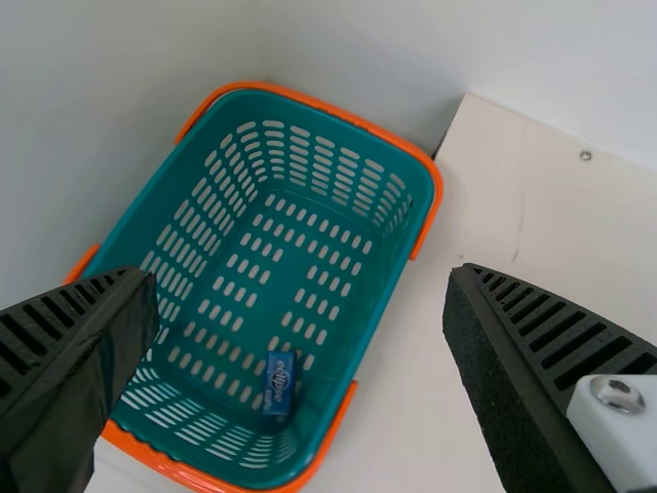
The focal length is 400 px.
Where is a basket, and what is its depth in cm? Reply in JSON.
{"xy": [358, 329], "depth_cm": 38.3}
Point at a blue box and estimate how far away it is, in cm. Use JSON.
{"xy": [278, 383], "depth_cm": 50.2}
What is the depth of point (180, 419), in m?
0.407
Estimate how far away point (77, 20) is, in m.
0.381
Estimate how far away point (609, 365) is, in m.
0.072
